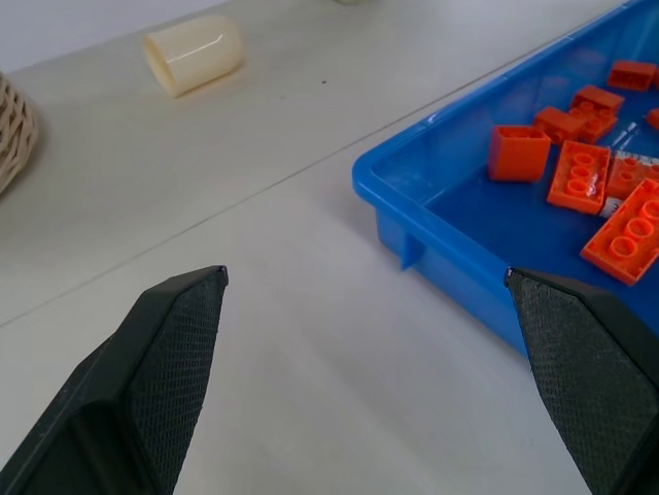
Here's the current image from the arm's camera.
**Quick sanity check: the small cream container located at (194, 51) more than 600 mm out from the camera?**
no

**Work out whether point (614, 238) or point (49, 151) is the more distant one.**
point (49, 151)

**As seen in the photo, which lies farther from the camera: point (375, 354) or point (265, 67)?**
point (265, 67)

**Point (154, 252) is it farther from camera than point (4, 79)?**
no

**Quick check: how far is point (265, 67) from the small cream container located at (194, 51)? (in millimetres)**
72

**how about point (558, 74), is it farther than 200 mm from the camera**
yes

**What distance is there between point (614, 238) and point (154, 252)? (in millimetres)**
271

